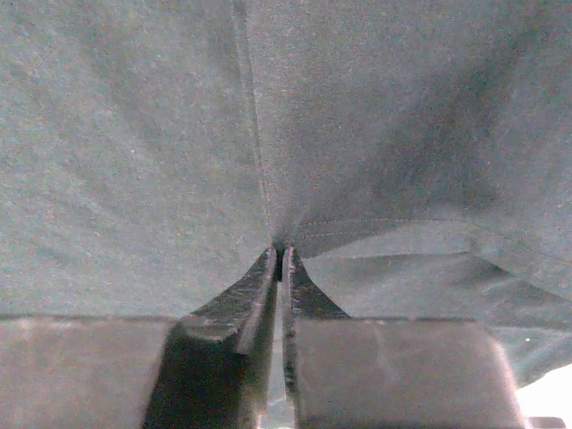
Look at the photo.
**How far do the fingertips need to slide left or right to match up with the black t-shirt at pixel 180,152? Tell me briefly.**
For the black t-shirt at pixel 180,152: 0.045 m left.

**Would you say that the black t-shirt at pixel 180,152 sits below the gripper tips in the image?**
No.

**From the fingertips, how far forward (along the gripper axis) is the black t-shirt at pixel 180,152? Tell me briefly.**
0.038 m forward.

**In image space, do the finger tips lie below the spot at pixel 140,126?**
Yes.

